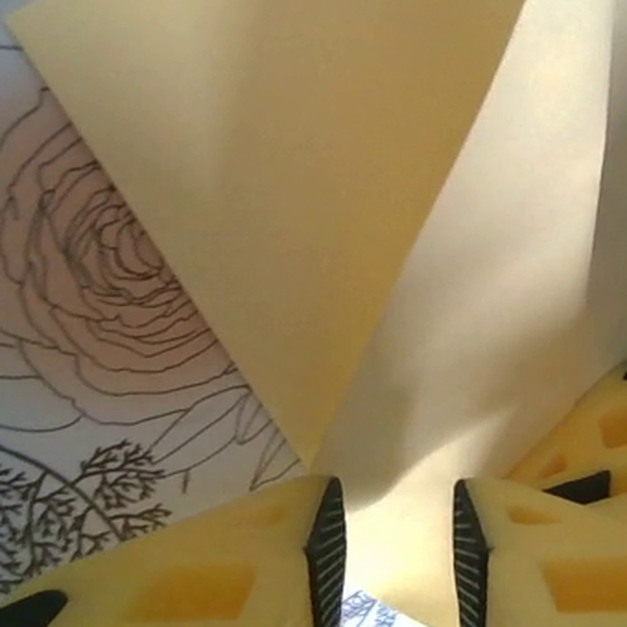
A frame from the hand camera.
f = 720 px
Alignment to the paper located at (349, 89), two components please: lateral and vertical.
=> Left 6 mm, then up 51 mm.
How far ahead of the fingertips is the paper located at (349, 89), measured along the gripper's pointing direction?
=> 19 mm.
